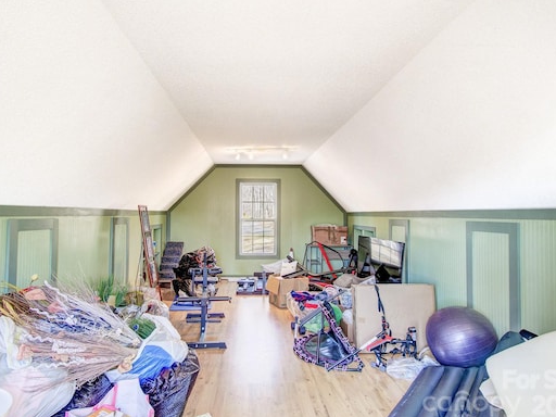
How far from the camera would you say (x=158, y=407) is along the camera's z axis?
81.5 inches

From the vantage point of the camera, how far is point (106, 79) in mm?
2000

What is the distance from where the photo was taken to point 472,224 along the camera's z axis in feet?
10.5

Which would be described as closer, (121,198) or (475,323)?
(475,323)

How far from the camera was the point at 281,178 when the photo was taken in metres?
7.42

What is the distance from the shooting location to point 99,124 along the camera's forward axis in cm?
227

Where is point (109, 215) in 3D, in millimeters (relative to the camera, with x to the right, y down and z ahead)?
(-1888, 78, 3852)

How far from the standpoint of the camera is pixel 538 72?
64.8 inches

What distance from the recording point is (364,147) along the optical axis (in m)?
3.85

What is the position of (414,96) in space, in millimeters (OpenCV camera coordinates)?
(951, -788, 2479)

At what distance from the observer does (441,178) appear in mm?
3086

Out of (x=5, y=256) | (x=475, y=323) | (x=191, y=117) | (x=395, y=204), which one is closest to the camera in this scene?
(x=5, y=256)

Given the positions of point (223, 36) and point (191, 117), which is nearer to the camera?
point (223, 36)

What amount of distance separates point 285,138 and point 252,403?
310cm

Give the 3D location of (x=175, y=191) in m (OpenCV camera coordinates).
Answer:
(-1.83, -0.30, 6.17)

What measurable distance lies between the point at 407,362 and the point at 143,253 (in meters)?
3.62

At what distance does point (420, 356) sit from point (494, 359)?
1.42 metres

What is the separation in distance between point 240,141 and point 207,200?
2.79 metres

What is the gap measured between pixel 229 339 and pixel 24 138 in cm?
301

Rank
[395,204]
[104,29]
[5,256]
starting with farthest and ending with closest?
1. [395,204]
2. [5,256]
3. [104,29]

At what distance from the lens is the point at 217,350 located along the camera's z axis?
3.68 metres

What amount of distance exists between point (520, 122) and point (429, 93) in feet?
1.87

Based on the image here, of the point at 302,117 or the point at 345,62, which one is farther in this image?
the point at 302,117
